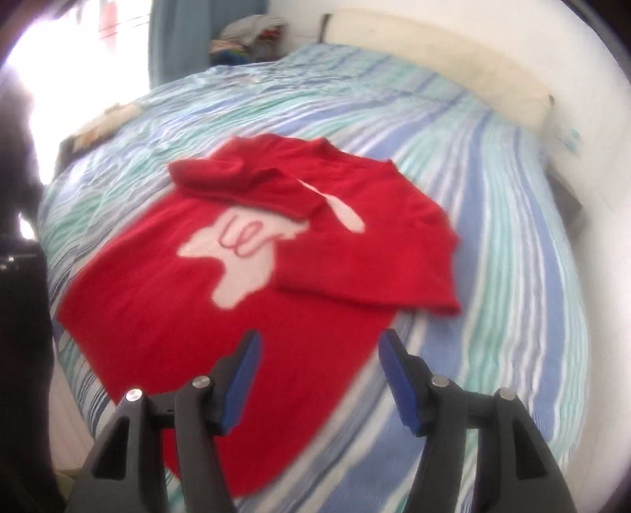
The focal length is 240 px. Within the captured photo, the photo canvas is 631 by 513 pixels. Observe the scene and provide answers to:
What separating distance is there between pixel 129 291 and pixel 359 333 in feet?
0.817

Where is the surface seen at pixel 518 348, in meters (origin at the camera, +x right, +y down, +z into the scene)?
(0.253, 0.099, 0.218)

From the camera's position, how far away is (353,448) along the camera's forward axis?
0.160 m

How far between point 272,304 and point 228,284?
50 millimetres

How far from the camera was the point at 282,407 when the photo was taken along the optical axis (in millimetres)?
171

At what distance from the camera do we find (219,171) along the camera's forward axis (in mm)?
305

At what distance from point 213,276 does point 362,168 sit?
28.5 centimetres

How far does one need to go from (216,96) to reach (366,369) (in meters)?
0.886

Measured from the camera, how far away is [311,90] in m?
0.695

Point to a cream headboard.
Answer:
[460,60]

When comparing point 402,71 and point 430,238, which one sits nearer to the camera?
point 430,238

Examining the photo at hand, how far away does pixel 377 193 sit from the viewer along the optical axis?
0.332 metres

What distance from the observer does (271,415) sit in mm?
166

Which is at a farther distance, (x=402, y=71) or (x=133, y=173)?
(x=402, y=71)

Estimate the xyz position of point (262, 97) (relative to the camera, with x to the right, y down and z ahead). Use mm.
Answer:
(-175, -538, 599)

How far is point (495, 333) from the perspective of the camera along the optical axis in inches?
9.17

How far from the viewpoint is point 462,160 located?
480 millimetres

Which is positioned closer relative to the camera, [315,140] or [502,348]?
[502,348]
